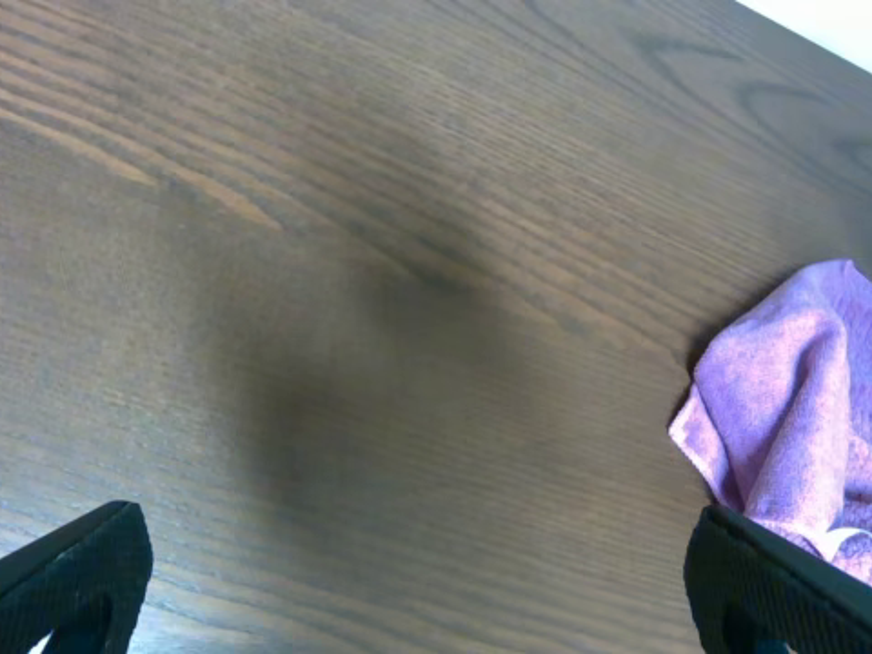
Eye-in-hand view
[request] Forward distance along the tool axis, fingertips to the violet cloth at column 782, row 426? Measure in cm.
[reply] 20 cm
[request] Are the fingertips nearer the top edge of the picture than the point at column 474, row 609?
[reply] yes
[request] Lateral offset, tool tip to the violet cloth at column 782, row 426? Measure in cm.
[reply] right: 20 cm
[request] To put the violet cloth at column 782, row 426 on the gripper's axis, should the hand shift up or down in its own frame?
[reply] down
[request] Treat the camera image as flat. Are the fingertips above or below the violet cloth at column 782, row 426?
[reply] below
